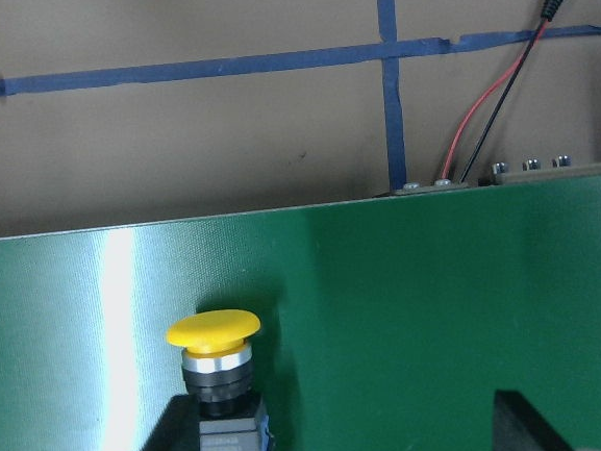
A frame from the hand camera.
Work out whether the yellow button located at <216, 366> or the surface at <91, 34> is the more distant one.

surface at <91, 34>

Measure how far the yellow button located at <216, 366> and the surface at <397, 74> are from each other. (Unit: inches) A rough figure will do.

8

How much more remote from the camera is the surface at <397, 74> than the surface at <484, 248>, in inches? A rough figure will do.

3

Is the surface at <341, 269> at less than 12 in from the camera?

yes

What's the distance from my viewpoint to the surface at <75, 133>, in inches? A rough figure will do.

12

